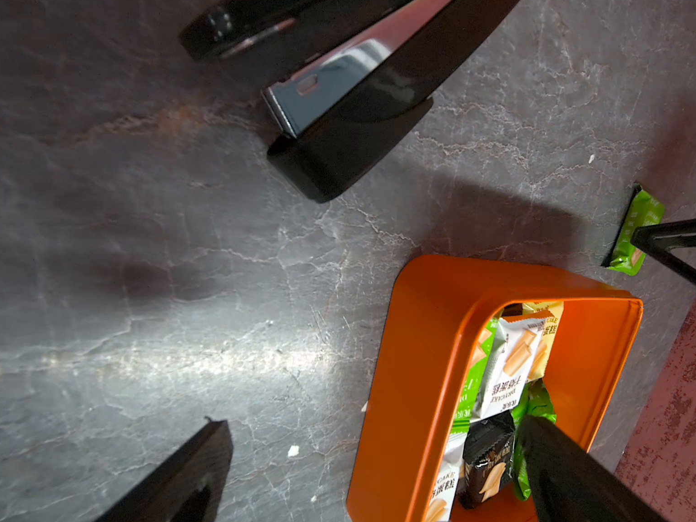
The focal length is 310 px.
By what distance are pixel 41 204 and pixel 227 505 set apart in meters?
0.155

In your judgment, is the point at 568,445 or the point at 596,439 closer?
the point at 568,445

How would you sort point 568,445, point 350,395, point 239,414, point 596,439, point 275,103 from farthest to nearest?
point 596,439 → point 350,395 → point 239,414 → point 275,103 → point 568,445

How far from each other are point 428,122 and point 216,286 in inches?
4.91

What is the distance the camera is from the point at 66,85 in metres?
0.100

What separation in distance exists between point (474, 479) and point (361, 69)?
0.824ft

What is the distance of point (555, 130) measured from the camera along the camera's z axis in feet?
0.645

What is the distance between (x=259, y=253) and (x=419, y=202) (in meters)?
0.087

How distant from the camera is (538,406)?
9.25 inches

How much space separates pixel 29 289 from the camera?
11.0 cm

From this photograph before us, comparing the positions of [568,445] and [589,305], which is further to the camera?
[589,305]

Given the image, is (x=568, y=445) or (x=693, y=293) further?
(x=693, y=293)

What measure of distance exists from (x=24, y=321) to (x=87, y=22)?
9.1 centimetres

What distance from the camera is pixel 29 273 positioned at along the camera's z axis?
109 millimetres

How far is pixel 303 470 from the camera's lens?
18.4cm

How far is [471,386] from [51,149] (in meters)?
0.209

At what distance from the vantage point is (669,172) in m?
0.288

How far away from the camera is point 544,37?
170mm

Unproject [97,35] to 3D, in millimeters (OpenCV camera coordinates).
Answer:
(-74, -63, 100)

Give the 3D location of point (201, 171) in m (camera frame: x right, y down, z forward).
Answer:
(-0.054, -0.031, 0.120)

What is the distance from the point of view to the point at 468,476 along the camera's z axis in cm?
22.1

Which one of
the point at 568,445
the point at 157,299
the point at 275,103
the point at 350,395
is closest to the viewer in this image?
the point at 568,445

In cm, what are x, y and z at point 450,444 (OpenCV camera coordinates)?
(6.8, 11.3, 19.5)
